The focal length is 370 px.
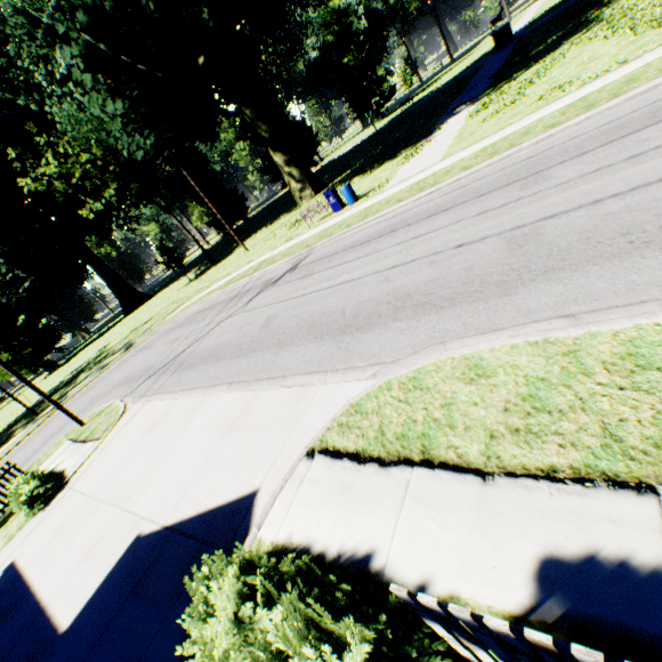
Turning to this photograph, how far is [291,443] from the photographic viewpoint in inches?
244

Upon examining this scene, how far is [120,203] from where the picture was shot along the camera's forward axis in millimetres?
47004

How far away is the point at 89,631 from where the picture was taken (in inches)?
221

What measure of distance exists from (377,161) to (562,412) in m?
27.3

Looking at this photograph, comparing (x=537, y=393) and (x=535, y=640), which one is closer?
(x=535, y=640)

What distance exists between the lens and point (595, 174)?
7.31m

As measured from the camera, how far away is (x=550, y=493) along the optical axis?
3252 mm

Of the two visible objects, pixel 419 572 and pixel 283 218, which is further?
pixel 283 218

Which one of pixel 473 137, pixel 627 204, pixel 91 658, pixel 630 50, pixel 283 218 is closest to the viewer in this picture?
pixel 91 658

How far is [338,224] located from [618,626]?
55.1 ft

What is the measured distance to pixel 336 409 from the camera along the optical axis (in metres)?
6.26

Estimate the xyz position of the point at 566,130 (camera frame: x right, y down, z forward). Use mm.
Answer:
(6582, -5596, 10086)

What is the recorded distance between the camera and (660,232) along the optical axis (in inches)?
199

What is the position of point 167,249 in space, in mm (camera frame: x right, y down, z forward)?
(-16965, -8477, 38231)

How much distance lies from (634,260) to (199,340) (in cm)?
1496

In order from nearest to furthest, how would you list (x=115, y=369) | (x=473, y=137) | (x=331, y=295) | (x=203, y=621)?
(x=203, y=621) < (x=331, y=295) < (x=473, y=137) < (x=115, y=369)

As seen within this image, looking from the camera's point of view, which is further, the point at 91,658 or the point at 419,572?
the point at 91,658

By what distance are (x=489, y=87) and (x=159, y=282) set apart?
71421mm

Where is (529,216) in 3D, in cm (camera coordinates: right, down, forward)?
(414, -240, 757)

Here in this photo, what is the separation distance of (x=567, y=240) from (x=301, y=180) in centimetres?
2966

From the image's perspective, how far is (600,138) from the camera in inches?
332

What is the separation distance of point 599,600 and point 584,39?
82.0 ft

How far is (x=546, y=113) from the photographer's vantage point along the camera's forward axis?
12.0 meters
